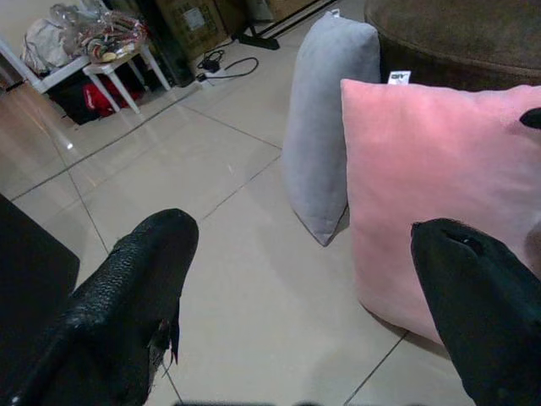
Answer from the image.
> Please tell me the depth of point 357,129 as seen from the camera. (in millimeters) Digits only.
483
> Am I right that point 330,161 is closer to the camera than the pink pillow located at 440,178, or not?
No
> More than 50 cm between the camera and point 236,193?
Yes
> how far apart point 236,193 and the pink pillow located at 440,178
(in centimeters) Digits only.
67.6
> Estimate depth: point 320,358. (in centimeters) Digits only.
60.2
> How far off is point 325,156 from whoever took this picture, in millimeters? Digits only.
639
